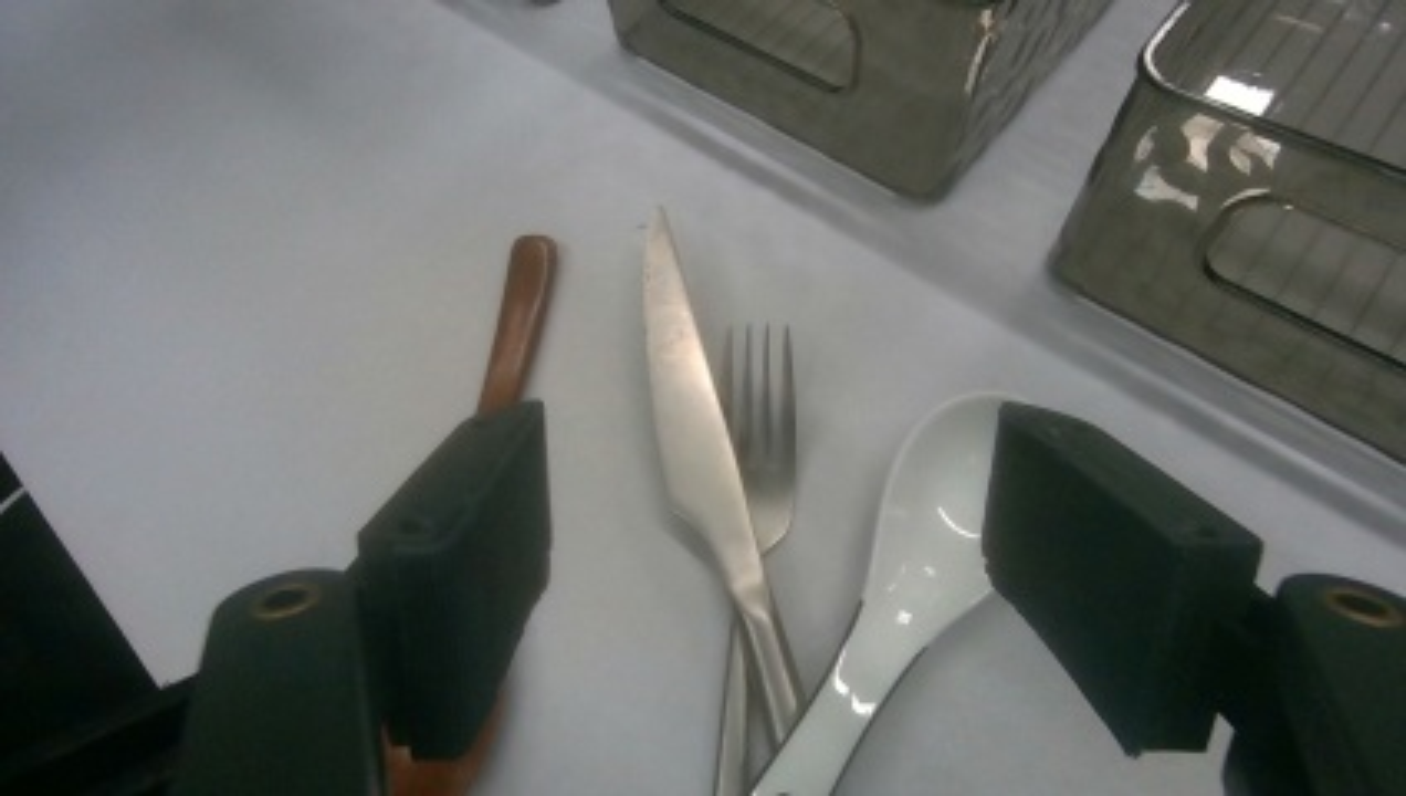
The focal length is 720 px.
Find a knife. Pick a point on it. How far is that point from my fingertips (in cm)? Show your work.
Where the fingertips would meet: at (759, 440), depth ≈ 11.2 cm
Knife: at (691, 426), depth ≈ 20.1 cm
Ahead = object depth − fingertip depth = 20.1 − 11.2 = 8.9 cm
Right of the fingertips ≈ -1.2 cm
Down from the fingertips ≈ 0.1 cm
Distance = √(ahead² + right² + down²) = √(8.9² + (-1.2)² + 0.1²) = 9.0 cm
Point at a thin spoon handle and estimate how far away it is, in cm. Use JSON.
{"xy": [535, 247], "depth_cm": 24.3}
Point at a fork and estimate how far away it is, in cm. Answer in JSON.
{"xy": [757, 406], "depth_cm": 21.7}
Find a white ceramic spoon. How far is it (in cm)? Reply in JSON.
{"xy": [923, 588], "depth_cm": 17.8}
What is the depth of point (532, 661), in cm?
19.3
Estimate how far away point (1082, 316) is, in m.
0.22
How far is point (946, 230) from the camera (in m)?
0.24
